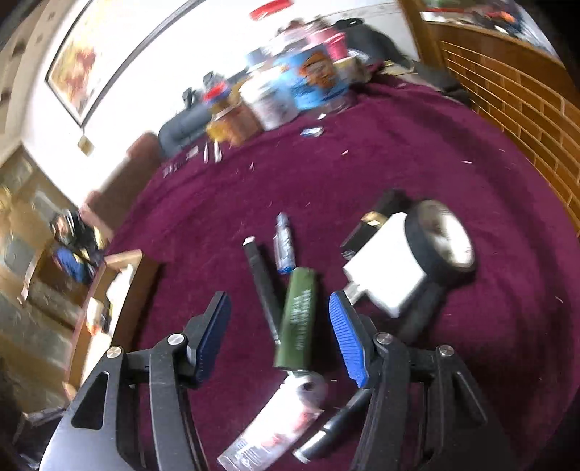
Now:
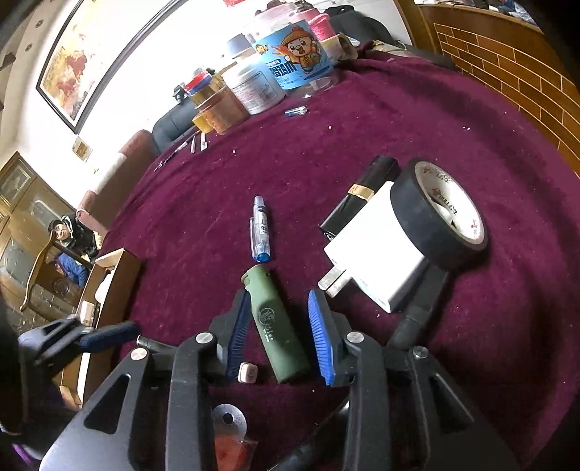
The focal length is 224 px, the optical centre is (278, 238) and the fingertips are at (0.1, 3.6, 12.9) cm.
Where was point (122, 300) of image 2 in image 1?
[140, 301]
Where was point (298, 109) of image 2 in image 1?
[315, 130]
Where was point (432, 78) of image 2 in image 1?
[439, 111]
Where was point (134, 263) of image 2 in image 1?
[150, 266]
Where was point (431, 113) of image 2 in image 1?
[436, 145]
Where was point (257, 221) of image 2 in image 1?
[283, 237]
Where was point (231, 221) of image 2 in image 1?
[254, 234]
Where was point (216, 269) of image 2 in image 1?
[240, 276]
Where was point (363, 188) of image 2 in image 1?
[377, 214]
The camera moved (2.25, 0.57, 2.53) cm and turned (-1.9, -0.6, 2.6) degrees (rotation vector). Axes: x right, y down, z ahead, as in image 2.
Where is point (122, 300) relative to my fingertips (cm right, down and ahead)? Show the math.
Match in image 1: (140, 301)
Lens distortion: too large to triangulate
Depth: about 24.3 cm
Right of the camera: about -21.4 cm
Down from the camera: about 8.6 cm
From the fingertips = (right, down, depth) - fingertips = (-21.4, 8.6, 24.3) - (0.1, 3.6, 12.9) = (-21.5, 5.0, 11.4) cm
Between the fingers? no
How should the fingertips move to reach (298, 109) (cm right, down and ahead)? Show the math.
Match in image 1: (315, 130)
Lens distortion: noticeable, but triangulation still works here
Without the rotation = (315, 130) rotated by (1.9, 0.6, -2.6) degrees = (313, 119)
Disparity in x = 313 - 298 = 15 px
Pixels from centre = 313 - 278 = 35 px
Depth = (focal length * move right - pixels from centre * move ahead) / disparity = (224 * 2.25 - 35 * 2.53) / 15 = (504 - 88.55) / 15 = 415.45 / 15 = 27.7 cm
Right of the camera: about 2.8 cm
Down from the camera: about -18.0 cm
From the fingertips = (right, down, depth) - fingertips = (2.8, -18.0, 27.7) - (0.1, 3.6, 12.9) = (2.7, -21.6, 14.8) cm
Between the fingers? no
